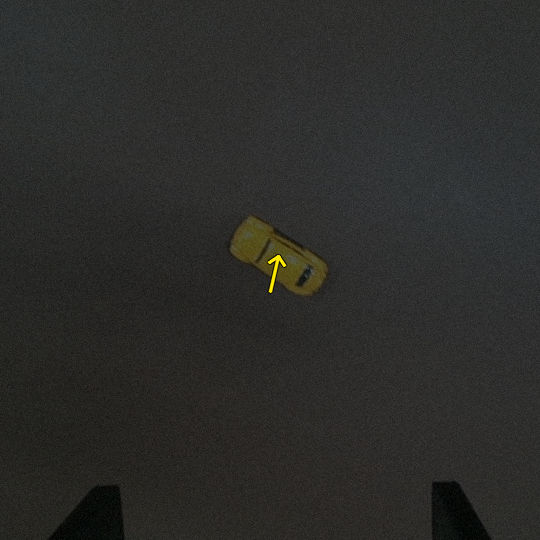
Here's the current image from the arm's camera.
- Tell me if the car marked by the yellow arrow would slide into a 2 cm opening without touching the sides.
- No.
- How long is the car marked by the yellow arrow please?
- About 10.5 cm.
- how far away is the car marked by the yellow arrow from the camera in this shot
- About 53.2 cm.
